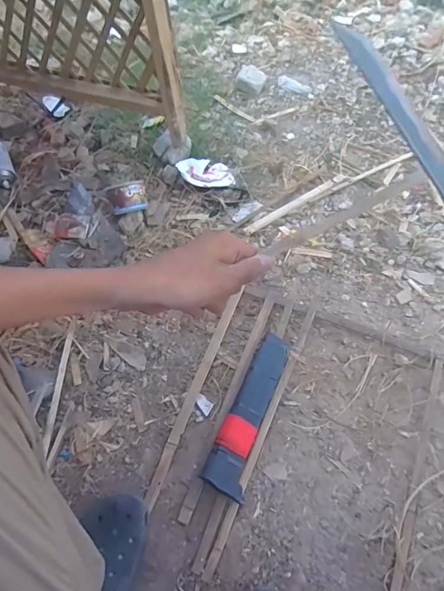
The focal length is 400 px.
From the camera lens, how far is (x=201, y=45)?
1.505m

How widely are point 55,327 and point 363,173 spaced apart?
88.2 centimetres

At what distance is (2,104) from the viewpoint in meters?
1.380

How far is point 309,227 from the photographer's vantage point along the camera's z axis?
100.9cm

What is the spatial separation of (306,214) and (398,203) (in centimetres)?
23.5

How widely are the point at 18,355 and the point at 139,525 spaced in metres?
0.425

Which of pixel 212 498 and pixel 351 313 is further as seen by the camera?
pixel 351 313

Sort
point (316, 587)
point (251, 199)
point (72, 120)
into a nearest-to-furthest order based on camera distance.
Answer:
point (316, 587)
point (251, 199)
point (72, 120)

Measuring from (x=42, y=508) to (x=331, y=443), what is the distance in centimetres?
50.8

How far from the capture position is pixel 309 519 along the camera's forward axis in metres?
0.650

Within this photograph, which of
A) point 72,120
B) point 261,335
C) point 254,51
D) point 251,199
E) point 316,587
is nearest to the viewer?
point 316,587

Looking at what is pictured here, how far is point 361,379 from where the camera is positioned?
783mm

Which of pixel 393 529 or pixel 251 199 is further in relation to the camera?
pixel 251 199

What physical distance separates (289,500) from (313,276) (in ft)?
1.569

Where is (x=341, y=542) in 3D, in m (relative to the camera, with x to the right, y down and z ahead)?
(0.187, 0.387, 0.629)

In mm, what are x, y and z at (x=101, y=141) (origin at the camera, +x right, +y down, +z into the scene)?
(-374, -478, 1243)

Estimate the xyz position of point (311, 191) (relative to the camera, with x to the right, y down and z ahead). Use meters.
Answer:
(0.239, -0.278, 1.070)

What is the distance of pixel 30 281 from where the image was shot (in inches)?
12.68

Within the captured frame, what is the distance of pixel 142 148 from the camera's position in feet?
3.949

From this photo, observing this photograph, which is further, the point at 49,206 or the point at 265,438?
the point at 49,206

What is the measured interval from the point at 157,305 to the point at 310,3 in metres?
1.831

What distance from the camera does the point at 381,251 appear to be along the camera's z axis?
3.136 feet

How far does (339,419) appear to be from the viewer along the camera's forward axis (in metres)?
0.739
